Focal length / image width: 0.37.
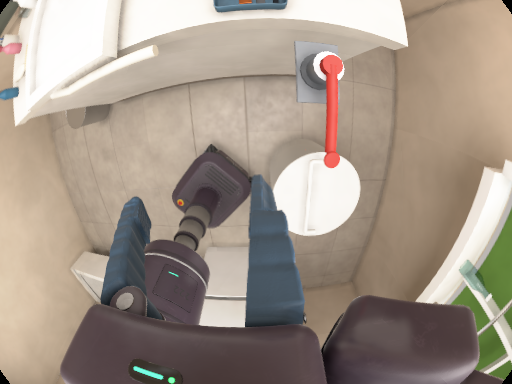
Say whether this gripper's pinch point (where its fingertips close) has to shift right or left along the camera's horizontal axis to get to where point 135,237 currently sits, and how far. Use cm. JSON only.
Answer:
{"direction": "left", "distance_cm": 9.6}

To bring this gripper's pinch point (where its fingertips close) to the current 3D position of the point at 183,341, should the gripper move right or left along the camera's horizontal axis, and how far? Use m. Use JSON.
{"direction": "left", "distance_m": 0.020}

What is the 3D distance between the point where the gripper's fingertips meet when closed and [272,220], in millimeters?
88

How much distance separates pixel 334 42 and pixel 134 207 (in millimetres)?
594

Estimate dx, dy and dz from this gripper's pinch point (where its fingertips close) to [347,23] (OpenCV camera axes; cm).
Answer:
(19.5, -35.4, 5.4)

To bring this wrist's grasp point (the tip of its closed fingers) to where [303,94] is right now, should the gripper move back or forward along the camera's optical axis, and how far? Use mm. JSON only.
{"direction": "forward", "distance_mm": 127}

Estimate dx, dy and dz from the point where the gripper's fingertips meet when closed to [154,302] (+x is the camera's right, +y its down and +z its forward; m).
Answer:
(-0.264, 0.290, 0.189)

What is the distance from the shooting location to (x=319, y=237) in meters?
1.618

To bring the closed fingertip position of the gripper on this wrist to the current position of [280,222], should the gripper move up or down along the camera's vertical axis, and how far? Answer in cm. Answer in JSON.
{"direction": "down", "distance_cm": 1.8}

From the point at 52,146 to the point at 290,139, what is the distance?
2490 mm

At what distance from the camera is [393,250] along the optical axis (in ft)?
4.008

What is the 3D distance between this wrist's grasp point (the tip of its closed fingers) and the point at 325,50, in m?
0.320

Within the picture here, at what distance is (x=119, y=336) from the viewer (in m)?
0.039

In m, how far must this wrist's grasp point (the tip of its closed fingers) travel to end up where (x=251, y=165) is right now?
1.150

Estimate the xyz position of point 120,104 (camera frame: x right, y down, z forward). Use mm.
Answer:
(-1063, -686, 1093)

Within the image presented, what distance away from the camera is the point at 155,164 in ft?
4.326

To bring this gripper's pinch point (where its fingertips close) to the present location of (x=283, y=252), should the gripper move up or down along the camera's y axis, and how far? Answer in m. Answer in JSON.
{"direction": "down", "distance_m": 0.029}

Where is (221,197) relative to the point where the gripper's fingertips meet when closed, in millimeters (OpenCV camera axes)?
(-222, 37, 1016)

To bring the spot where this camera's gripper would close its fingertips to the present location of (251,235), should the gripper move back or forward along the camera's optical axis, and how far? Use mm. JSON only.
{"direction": "back", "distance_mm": 95}

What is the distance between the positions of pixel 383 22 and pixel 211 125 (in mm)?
1141
